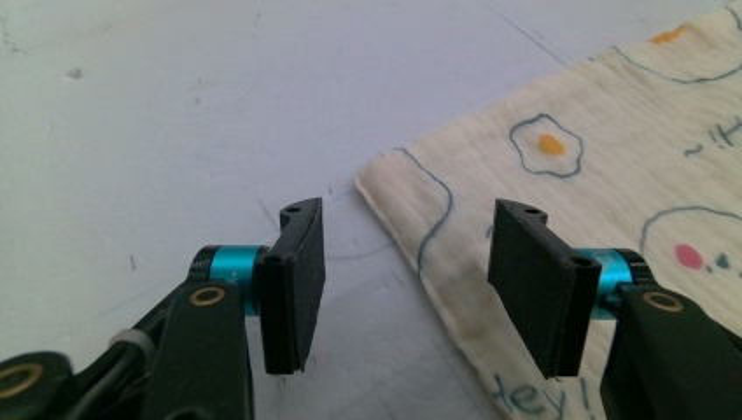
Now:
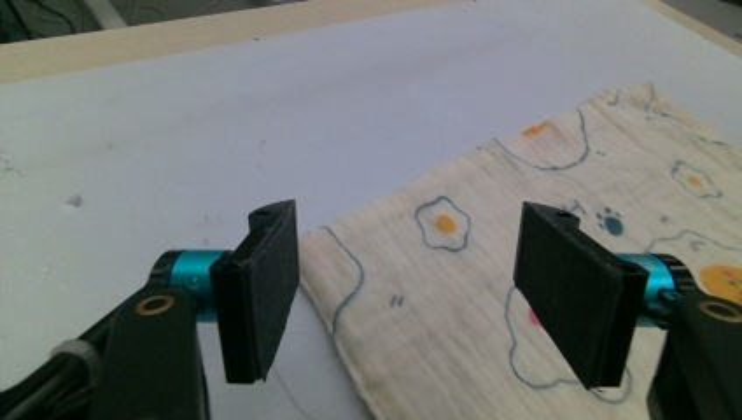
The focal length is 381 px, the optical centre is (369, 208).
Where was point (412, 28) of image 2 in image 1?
out of view
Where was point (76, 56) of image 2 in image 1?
out of view
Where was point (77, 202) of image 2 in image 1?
[77, 74]
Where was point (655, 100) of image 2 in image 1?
out of view
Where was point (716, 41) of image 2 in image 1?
out of view
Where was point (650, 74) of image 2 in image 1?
out of view
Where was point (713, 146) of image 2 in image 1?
out of view
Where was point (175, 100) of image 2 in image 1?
out of view
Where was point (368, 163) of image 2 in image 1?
[370, 28]
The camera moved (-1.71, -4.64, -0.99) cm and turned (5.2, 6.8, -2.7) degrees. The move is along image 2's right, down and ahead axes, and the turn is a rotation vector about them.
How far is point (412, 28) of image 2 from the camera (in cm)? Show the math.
In image 1: out of view, so can't triangulate
Depth by eye ≈ 28.4 cm
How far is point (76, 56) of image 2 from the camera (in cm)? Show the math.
In image 1: out of view, so can't triangulate
Depth by eye ≈ 21.6 cm
